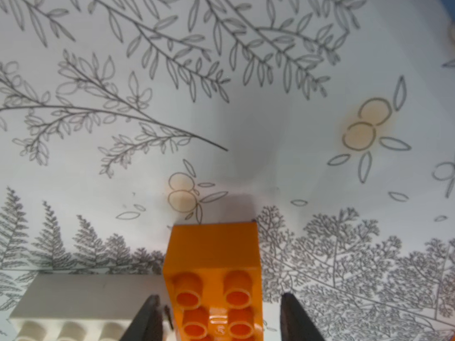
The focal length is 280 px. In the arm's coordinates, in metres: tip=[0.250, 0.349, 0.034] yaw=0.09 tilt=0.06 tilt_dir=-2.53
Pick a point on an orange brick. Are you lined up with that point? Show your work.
Orange brick: at (211, 267)
Where the gripper would land: (219, 308)
Offset right in the image ≈ -0.002 m
Offset up in the image ≈ 0.017 m
Image right, in the arm's axes = (cos(yaw), sin(yaw)) = (cos(0.09), sin(0.09)) = (0.996, 0.090)
Image up, in the arm's axes = (-sin(yaw), cos(yaw)) = (-0.090, 0.996)
Move = offset right · image right + offset up · image up = -0.002 · (0.996, 0.090) + 0.017 · (-0.090, 0.996) = (-0.004, 0.017) m
Goal = tip + move = (0.250, 0.349) + (-0.004, 0.017) = (0.246, 0.366) m
Distance to move = √((-0.004)² + 0.017²) = 0.017 m
Lined up (within 0.02 m)? 0.017 < 0.02, so yes
